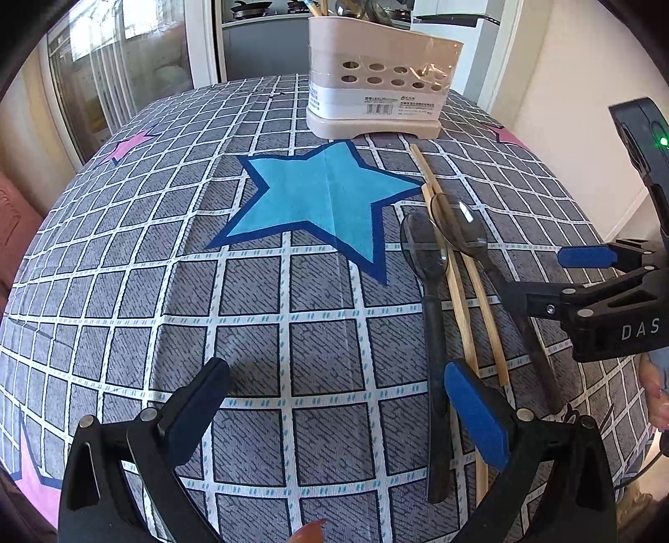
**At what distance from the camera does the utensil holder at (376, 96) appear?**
19.8 centimeters

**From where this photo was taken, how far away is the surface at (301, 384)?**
11.1 centimeters

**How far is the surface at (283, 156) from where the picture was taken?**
20.8 centimeters

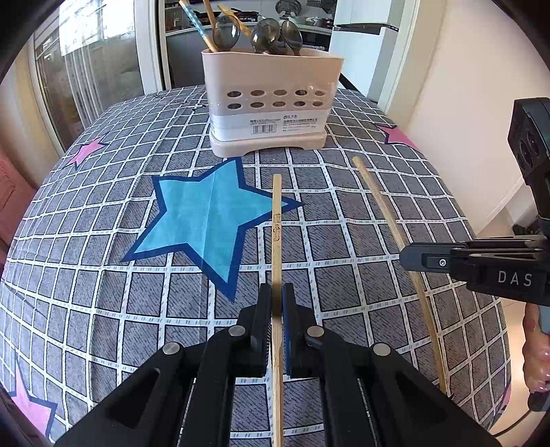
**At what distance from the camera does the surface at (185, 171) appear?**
22.4 centimeters

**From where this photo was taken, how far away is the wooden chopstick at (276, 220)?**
14.1 centimeters

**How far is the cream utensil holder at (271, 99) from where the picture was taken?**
19.4 centimeters

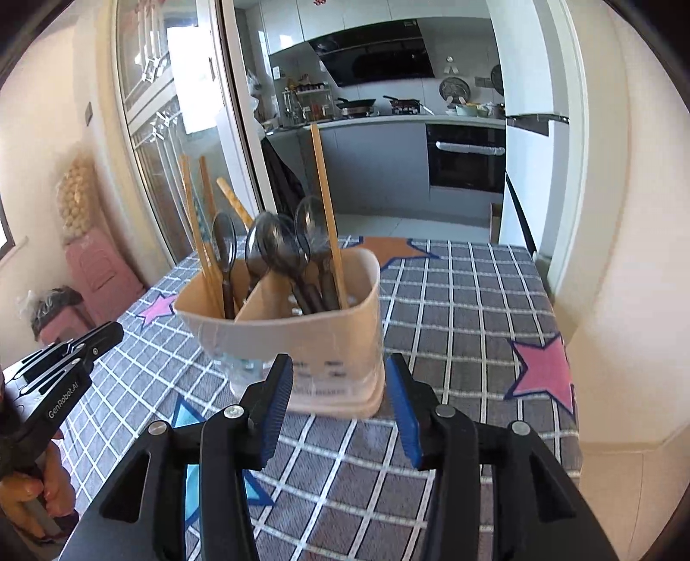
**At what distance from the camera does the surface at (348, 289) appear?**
21.0 centimeters

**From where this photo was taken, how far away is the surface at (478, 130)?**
125.8 centimeters

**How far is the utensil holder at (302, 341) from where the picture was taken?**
16.1 centimeters

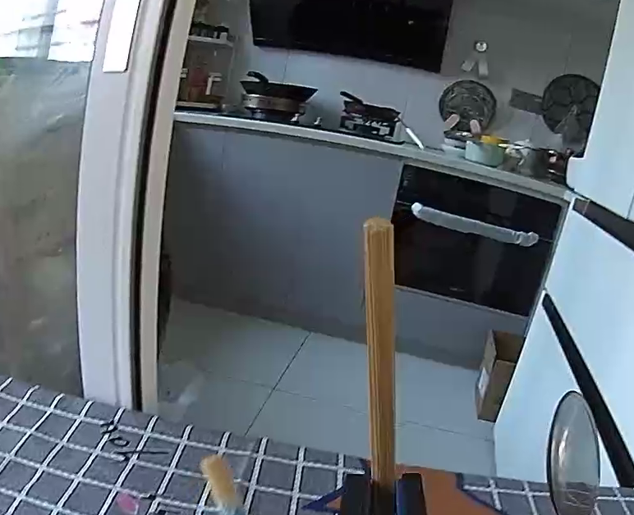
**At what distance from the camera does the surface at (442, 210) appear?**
177.1 centimeters

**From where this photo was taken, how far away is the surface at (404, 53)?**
210.4 centimeters

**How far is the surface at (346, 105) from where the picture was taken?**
200.5 centimeters

